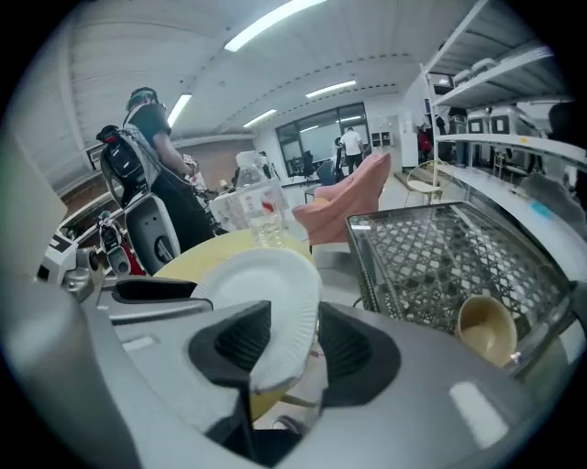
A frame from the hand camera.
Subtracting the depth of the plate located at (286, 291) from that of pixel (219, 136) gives 4.00 metres.
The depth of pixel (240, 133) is 4.91 metres.
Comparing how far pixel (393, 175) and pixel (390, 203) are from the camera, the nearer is pixel (390, 203).
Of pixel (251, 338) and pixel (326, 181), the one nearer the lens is pixel (251, 338).
